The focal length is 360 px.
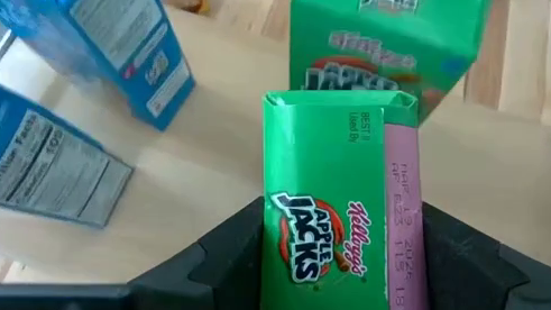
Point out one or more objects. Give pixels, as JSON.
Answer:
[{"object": "blue boxes", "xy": [72, 71]}]

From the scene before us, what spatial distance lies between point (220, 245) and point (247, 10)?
0.444m

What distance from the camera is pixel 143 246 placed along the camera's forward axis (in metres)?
0.228

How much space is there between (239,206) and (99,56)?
0.379 ft

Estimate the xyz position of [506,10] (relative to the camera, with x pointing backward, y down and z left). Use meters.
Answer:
(-0.454, -0.193, -0.309)

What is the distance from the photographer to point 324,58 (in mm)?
156

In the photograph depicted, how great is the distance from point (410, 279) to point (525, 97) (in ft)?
1.444

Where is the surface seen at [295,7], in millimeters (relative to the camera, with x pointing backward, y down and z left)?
(-138, -57, -8)

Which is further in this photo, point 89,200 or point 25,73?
point 25,73

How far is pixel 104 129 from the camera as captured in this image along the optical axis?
256 mm

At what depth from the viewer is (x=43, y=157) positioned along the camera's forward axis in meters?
0.158

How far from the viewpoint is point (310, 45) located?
0.498 ft

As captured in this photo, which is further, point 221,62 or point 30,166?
point 221,62

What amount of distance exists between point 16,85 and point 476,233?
30.4 cm

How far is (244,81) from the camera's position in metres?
0.264

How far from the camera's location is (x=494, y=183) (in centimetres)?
23.1

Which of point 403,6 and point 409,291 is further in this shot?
point 403,6

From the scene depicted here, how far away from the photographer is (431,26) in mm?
127
